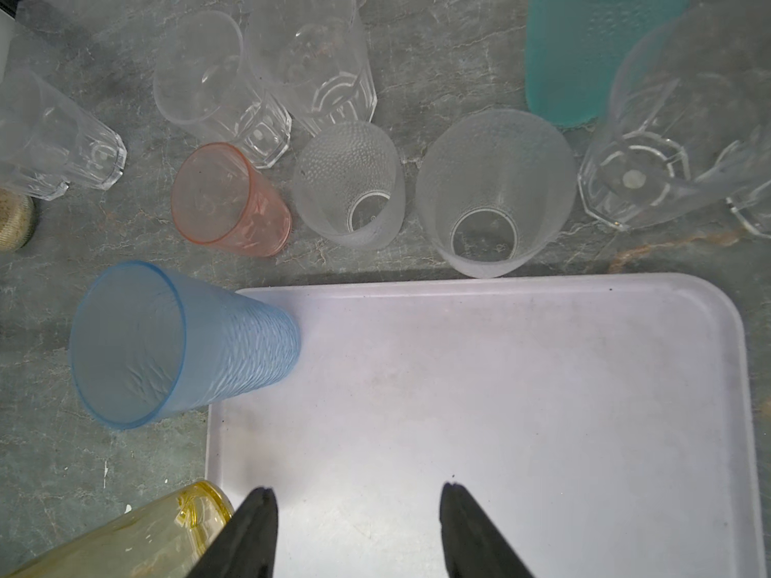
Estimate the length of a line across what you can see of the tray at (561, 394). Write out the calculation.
Real size ≈ 39.1 cm
Edges: (207, 445), (753, 445)
Apparent size = 753 - 207 = 546 px
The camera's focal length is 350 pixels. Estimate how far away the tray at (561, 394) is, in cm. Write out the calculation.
Distance = focal length · real size / apparent size = 350 · 39.1 / 546 = 25.1 cm
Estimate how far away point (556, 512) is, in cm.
23.3
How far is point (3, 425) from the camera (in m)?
0.421
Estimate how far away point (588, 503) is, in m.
0.228
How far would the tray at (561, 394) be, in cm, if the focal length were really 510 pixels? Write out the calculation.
Distance = focal length · real size / apparent size = 510 · 39.1 / 546 = 36.5 cm
